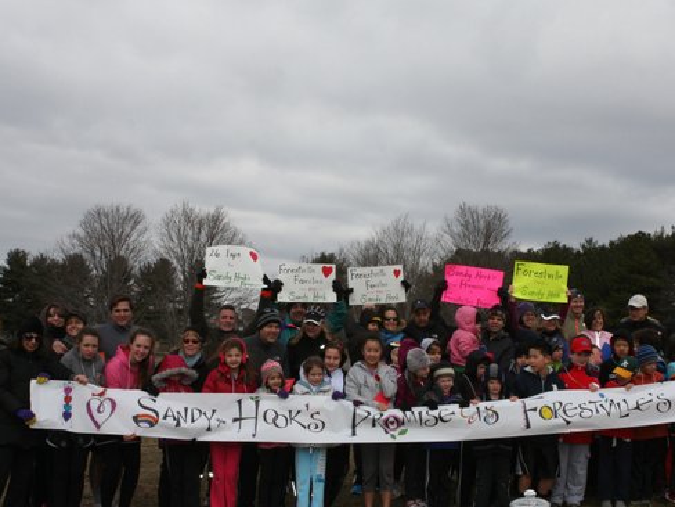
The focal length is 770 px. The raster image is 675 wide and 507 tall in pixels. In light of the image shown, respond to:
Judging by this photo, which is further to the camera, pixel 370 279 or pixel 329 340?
pixel 370 279

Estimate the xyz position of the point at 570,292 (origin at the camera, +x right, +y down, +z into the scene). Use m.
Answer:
(3.11, 0.53, 10.11)

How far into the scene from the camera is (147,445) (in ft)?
41.3

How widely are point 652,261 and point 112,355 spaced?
42.9 metres

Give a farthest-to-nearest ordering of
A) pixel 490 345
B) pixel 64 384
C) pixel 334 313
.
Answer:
pixel 334 313, pixel 490 345, pixel 64 384

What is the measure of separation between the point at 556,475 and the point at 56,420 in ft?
16.5

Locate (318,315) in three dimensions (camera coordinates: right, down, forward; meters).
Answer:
(-0.21, 0.71, 8.95)

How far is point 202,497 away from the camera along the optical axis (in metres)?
8.74

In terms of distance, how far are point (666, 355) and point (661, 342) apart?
542mm

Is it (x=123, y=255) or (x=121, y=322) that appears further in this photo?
(x=123, y=255)

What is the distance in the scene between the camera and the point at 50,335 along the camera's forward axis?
8.14 meters

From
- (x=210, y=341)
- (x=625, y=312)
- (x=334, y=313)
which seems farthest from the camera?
(x=625, y=312)

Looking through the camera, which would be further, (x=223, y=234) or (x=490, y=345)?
(x=223, y=234)

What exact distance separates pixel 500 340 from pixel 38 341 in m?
4.75

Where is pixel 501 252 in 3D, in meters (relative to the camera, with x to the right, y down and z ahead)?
(10.37, -0.04, 48.16)

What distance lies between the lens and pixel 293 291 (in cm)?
1042

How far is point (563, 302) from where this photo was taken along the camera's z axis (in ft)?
35.0

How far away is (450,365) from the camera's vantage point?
7.85 meters

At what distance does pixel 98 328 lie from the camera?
7.93 m

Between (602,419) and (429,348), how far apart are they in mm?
1948

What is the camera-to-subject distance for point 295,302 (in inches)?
389

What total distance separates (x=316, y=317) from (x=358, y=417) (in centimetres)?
175

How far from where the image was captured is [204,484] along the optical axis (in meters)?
9.49
